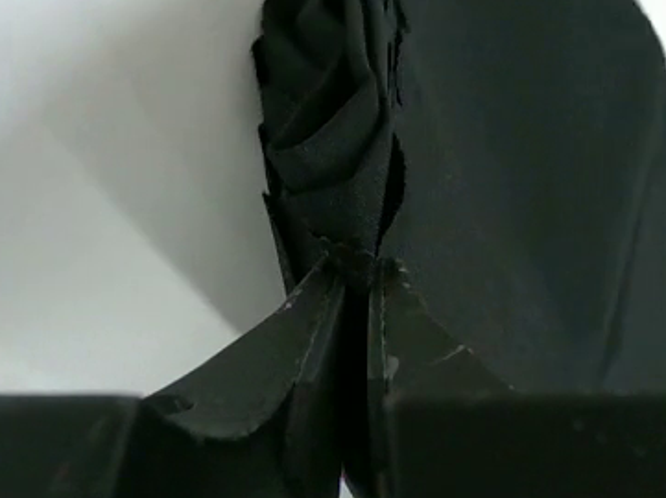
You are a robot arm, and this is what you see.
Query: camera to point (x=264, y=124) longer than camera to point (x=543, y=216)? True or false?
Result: False
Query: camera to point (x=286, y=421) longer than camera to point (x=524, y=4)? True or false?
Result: False
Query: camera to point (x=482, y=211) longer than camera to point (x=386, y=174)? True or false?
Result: True
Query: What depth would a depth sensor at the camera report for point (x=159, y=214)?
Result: About 20.2 centimeters
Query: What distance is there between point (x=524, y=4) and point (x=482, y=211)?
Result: About 10.1 centimeters
